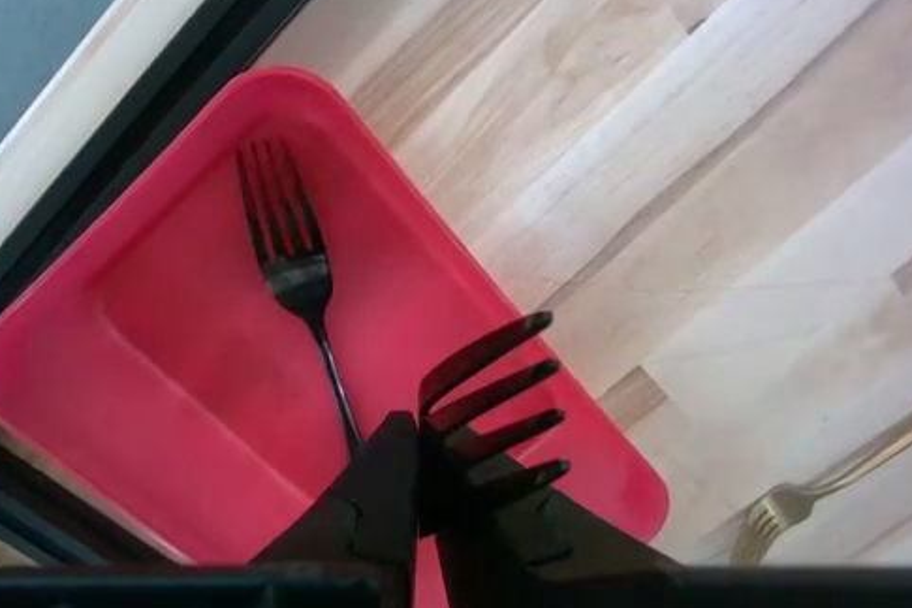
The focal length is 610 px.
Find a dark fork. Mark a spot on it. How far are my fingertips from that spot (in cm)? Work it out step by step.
Where the fingertips would meet: at (424, 437), depth ≈ 11.0 cm
Dark fork: at (290, 249), depth ≈ 21.2 cm
Ahead = object depth − fingertip depth = 21.2 − 11.0 = 10.2 cm
Right of the fingertips ≈ -3.7 cm
Down from the fingertips ≈ -4.8 cm
Straight-line distance = √(ahead² + right² + down²) = √(10.2² + (-3.7)² + (-4.8)²) = 11.9 cm
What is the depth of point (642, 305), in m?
0.239
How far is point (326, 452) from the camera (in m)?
0.251
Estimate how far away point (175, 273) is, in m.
0.220
